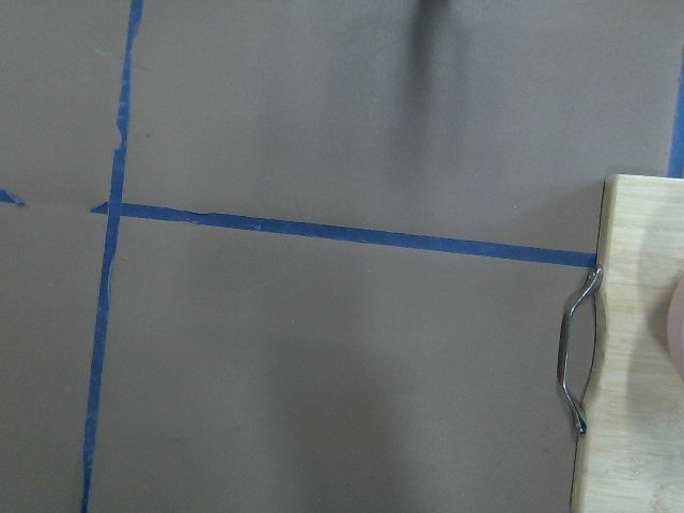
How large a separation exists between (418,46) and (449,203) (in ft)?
0.38

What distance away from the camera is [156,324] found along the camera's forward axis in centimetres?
37.6

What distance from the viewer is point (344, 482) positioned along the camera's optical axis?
0.36m

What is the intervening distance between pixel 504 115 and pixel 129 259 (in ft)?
0.97

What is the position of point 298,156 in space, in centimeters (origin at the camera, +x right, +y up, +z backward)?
(-3.3, 7.3, -36.5)

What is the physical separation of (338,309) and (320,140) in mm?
125

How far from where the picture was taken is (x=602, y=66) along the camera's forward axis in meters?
0.34

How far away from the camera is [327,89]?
0.36 metres

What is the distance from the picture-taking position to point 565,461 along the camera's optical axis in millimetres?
351

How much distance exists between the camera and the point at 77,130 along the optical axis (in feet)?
1.25

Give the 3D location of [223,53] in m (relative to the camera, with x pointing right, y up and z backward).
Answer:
(-0.089, 0.150, -0.369)

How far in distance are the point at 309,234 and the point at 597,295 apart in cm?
20.6

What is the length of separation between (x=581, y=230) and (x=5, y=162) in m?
0.44

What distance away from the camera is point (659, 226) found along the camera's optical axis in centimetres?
32.9

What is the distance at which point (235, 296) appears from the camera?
37.0 centimetres

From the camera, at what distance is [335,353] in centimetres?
36.4

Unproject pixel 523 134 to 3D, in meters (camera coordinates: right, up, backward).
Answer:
(0.127, 0.086, -0.350)

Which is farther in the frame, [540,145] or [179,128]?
[179,128]

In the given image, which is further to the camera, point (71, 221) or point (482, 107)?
point (71, 221)

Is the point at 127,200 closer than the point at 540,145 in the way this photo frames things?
No

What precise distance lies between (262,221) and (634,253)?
0.26m
